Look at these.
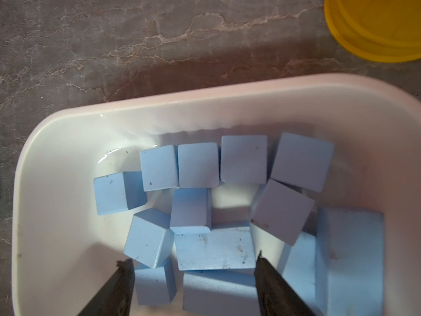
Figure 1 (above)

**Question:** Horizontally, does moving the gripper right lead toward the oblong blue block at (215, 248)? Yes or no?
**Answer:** yes

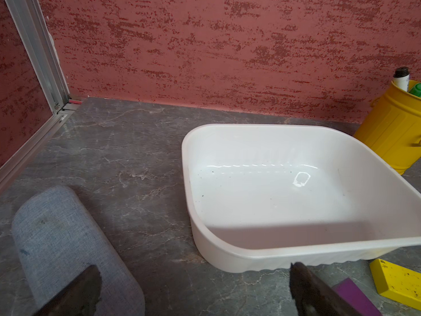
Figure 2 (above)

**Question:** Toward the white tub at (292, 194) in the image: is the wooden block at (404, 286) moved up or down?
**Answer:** up

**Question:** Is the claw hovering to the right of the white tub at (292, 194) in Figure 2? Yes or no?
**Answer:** no

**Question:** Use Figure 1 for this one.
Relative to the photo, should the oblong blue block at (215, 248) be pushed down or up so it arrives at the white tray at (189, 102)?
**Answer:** up

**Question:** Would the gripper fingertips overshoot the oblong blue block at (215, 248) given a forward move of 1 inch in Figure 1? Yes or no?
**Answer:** no

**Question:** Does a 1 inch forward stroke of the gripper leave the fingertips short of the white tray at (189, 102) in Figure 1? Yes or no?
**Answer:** yes

